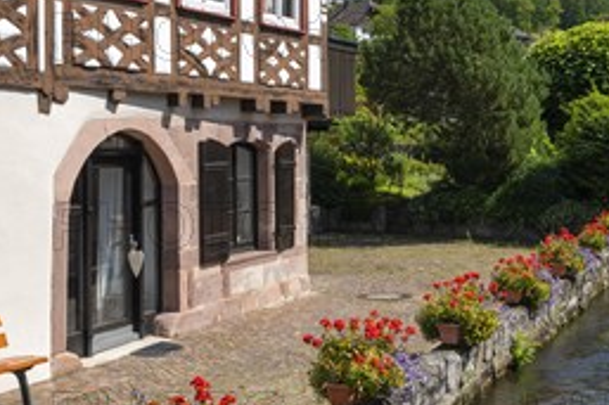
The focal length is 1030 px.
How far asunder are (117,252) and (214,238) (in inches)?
71.1

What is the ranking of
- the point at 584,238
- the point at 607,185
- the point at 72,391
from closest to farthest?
the point at 72,391 < the point at 584,238 < the point at 607,185

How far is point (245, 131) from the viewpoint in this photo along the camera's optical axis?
52.2ft

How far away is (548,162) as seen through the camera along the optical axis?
30.2 meters

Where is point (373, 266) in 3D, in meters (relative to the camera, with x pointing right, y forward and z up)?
(1.52, 23.24, -1.40)

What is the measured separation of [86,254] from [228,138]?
11.1 ft

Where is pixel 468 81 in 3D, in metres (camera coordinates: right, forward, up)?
(4.63, 29.13, 3.43)

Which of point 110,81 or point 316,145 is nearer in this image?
point 110,81

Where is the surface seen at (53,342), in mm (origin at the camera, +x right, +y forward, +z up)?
(-2850, 11855, -1571)

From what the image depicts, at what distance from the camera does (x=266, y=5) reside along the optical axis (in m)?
16.3

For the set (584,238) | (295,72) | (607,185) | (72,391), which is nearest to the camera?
(72,391)

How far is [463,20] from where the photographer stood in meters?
29.2

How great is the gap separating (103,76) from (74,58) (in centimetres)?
55

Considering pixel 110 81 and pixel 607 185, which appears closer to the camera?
pixel 110 81

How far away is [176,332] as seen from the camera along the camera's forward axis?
46.5ft

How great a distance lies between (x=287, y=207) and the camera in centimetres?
1767

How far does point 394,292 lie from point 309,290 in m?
1.58

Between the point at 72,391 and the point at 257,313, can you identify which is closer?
the point at 72,391

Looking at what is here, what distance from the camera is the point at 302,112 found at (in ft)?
57.7

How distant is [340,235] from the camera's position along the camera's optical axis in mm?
30992

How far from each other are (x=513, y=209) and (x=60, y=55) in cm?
2022

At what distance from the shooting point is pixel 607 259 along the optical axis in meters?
22.3

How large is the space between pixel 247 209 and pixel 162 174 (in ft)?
9.16
